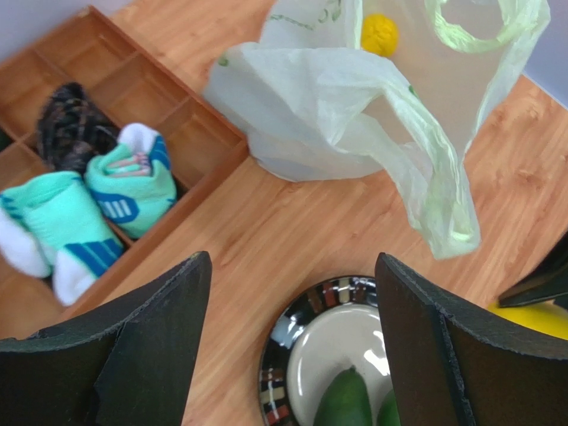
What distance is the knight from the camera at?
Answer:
Knight not visible.
